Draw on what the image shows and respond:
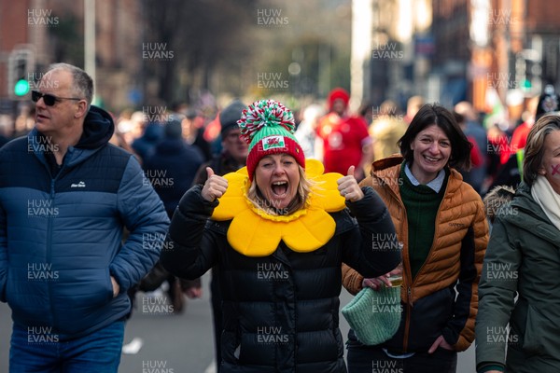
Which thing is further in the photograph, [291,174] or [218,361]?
[218,361]

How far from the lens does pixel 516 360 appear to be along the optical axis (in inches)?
193

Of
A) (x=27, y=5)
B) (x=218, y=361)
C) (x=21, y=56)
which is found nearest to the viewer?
(x=218, y=361)

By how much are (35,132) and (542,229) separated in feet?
7.85

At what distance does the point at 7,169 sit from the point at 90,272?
2.10ft

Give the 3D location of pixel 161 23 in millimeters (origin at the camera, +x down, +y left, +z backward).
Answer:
(-8203, 5994, -61344)

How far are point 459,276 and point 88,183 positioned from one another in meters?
1.80

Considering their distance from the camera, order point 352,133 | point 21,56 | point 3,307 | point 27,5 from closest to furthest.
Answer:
point 3,307
point 352,133
point 21,56
point 27,5

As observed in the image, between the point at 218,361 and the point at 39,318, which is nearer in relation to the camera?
the point at 39,318

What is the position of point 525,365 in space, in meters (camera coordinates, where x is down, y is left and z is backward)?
(0.71, -0.98, -4.86)

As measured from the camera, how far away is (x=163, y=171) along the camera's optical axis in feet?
41.4

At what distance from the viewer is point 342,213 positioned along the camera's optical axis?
4988mm

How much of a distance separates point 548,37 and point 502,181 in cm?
3623

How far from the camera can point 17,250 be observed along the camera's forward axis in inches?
219

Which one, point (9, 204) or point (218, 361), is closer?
point (9, 204)

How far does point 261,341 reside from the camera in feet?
15.7

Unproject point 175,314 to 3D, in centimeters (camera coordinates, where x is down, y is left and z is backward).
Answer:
(130, 106, -1235)

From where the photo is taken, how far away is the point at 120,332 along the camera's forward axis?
5.69 metres

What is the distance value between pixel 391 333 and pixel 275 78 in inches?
347

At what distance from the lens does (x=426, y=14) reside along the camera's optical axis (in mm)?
75438

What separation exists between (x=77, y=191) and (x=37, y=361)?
2.58ft

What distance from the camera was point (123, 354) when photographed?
10156 mm

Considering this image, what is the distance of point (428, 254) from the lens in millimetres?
5625
